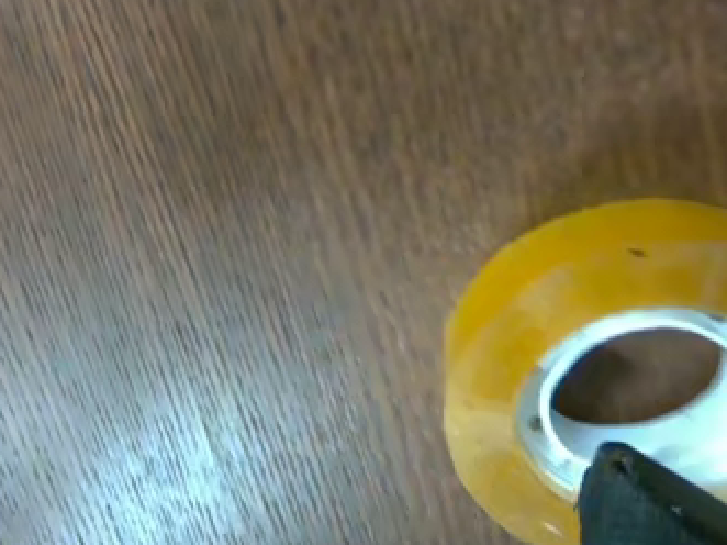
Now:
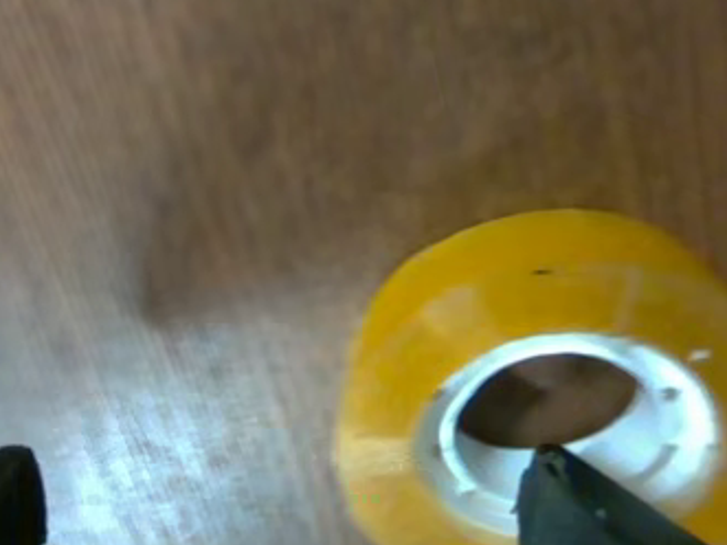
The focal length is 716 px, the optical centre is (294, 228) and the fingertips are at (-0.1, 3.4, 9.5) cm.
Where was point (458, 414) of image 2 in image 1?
[553, 389]
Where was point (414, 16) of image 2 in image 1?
[525, 30]
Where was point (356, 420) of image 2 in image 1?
[466, 395]
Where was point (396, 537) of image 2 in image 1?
[498, 500]
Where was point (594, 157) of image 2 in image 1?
[687, 157]
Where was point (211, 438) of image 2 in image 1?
[319, 416]
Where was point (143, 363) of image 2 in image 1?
[261, 346]
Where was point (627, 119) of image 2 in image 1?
[719, 124]
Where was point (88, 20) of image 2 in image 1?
[225, 34]
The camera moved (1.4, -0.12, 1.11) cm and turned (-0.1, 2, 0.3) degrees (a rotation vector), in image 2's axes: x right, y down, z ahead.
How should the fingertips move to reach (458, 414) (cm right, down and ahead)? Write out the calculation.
Match in image 1: (553, 389)
Lens distortion: small
Corrected for the turn = (553, 389) rotated by (0.1, -2, -0.3) degrees = (526, 385)
Parallax in x = 526 - 458 = 68 px
Pixels from centre = 526 - 294 = 232 px
Depth = (focal length * move right - pixels from centre * move ahead) / parallax = (716 * 1.4 - 232 * 1.11) / 68 = (1002.4 - 257.52) / 68 = 744.88 / 68 = 11.0 cm
Right of the camera = (x - centre x) * depth / focal length = (458 - 294) * 11.0 / 716 = 2.5 cm
Down from the camera = (y - centre y) * depth / focal length = (414 - 228) * 11.0 / 716 = 2.9 cm
From the fingertips = (right, down, depth) - fingertips = (2.5, 2.9, 11.0) - (-0.1, 3.4, 9.5) = (2.6, -0.5, 1.5) cm
Between the fingers? maybe
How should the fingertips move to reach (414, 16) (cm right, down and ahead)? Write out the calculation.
Match in image 1: (525, 30)
Lens distortion: small
Corrected for the turn = (525, 30) rotated by (0.1, -2, -0.3) degrees = (497, 30)
Parallax in x = 497 - 414 = 83 px
Pixels from centre = 497 - 294 = 203 px
Depth = (focal length * move right - pixels from centre * move ahead) / parallax = (716 * 1.4 - 203 * 1.11) / 83 = (1002.4 - 225.33) / 83 = 777.07 / 83 = 9.4 cm
Right of the camera = (x - centre x) * depth / focal length = (414 - 294) * 9.4 / 716 = 1.6 cm
Down from the camera = (y - centre y) * depth / focal length = (16 - 228) * 9.4 / 716 = -2.8 cm
From the fingertips = (right, down, depth) - fingertips = (1.6, -2.8, 9.4) - (-0.1, 3.4, 9.5) = (1.7, -6.2, -0.1) cm
Between the fingers? no
